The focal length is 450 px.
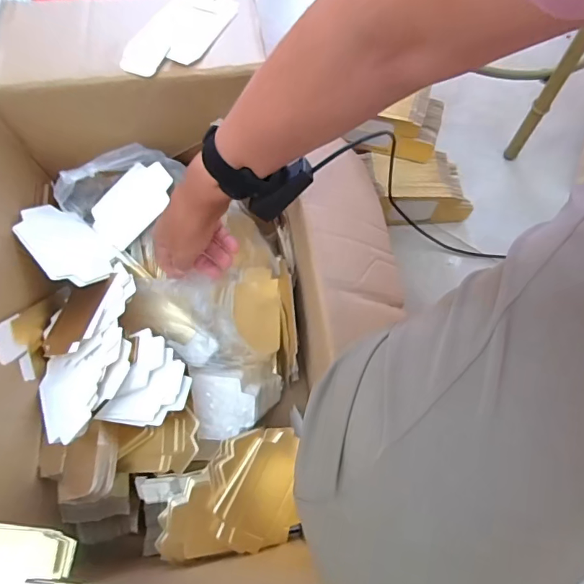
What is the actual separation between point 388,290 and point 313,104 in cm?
26.4

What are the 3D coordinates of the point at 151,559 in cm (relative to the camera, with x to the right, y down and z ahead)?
(-16.7, 31.9, 53.6)

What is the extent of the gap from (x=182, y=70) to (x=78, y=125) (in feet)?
0.48

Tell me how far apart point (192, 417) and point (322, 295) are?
21.1 centimetres

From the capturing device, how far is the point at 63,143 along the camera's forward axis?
0.55 metres

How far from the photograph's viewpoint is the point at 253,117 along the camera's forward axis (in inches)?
13.13

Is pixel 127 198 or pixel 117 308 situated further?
pixel 127 198

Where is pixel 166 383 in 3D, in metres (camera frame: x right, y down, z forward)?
(-0.137, 0.100, 0.492)

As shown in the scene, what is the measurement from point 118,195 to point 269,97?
338mm

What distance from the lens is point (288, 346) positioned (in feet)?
1.92

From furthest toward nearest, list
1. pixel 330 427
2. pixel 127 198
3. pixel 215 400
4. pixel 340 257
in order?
pixel 127 198, pixel 215 400, pixel 340 257, pixel 330 427

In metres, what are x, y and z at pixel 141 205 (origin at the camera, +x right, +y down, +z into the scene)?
(-0.195, -0.113, 0.583)

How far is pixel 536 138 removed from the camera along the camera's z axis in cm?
81.4

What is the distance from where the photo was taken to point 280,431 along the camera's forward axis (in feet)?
1.73

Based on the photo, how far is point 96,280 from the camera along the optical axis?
0.54 metres

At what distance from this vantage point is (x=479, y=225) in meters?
0.74

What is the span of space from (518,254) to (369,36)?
16.9 cm

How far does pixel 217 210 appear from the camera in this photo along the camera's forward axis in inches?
16.82

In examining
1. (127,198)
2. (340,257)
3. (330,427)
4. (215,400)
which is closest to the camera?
(330,427)

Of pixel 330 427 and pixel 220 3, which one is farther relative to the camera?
pixel 220 3

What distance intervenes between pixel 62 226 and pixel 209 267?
20.0cm

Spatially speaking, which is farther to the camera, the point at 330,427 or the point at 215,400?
the point at 215,400

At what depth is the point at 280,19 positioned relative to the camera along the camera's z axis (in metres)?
1.09
